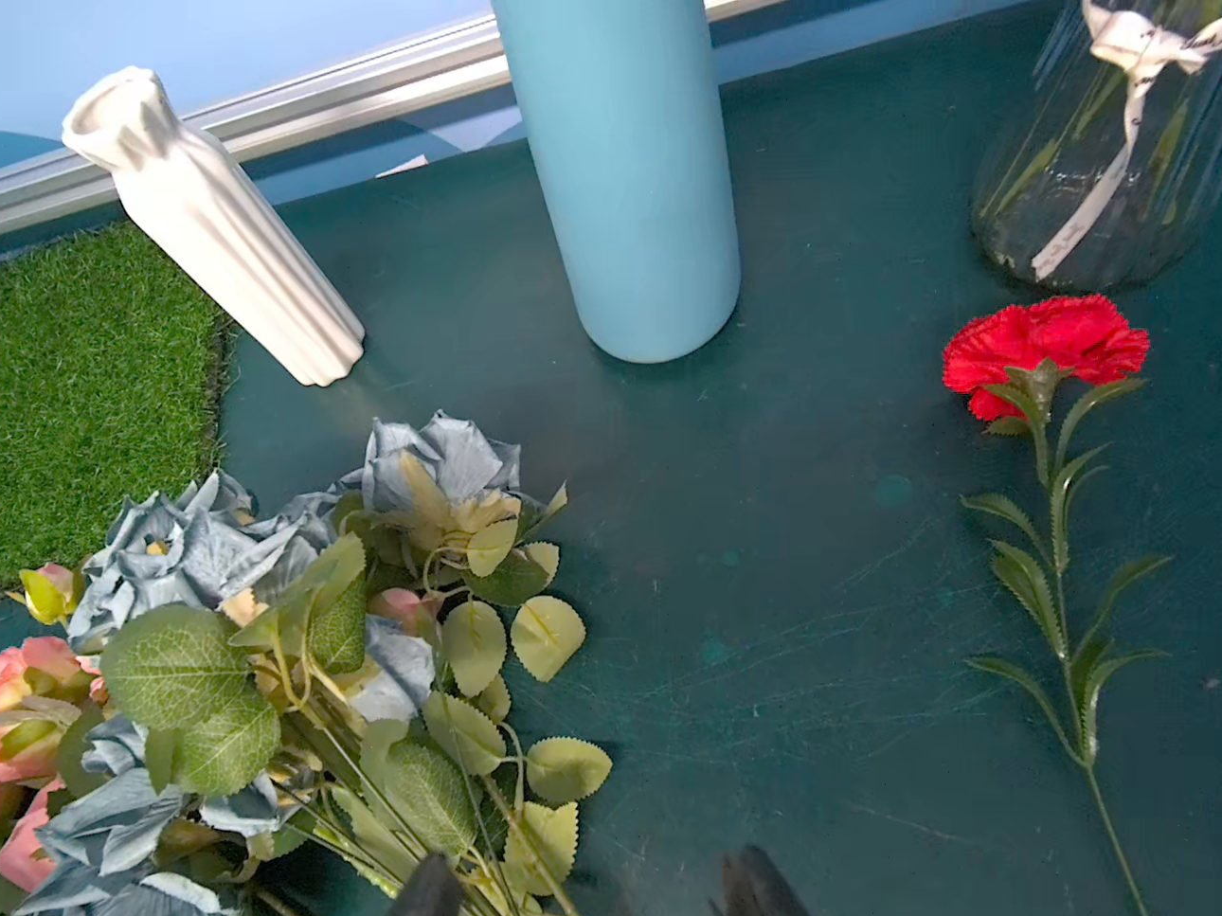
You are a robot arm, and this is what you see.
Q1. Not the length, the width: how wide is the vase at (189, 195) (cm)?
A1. About 5.8 centimeters across.

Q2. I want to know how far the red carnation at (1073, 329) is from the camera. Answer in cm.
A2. The camera is 27.7 centimeters from the red carnation at (1073, 329).

